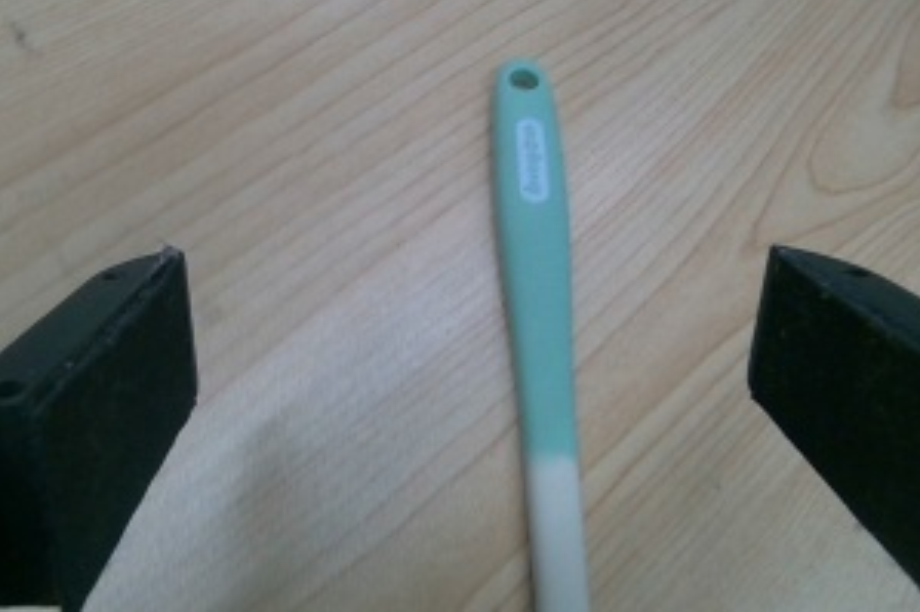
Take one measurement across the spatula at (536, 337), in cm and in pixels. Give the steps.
Real span ~ 1.4 cm
Edges: (508, 339), (569, 335)
Span in the image = sqrt((569 - 508)**2 + (339 - 335)**2) = 61 px
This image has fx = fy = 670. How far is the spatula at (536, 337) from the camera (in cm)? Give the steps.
Distance from the camera = focal length * real span / span in the image = 670 * 1.4 / 61 = 15.4 cm
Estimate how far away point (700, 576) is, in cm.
13.4
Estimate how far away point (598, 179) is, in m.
0.176
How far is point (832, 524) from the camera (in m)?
0.140
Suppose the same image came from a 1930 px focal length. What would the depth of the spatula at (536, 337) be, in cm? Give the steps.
Distance from the camera = focal length * real span / span in the image = 1930 * 1.4 / 61 = 44.3 cm
